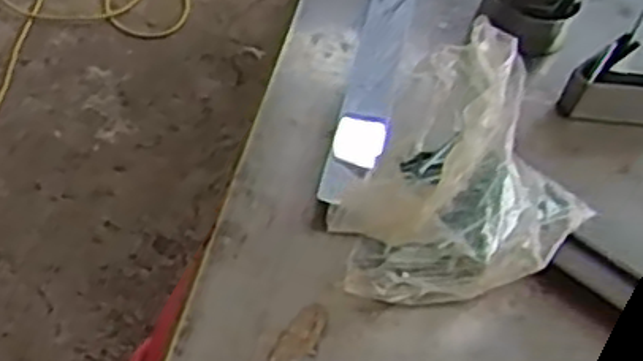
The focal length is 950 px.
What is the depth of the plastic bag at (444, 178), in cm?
44.0
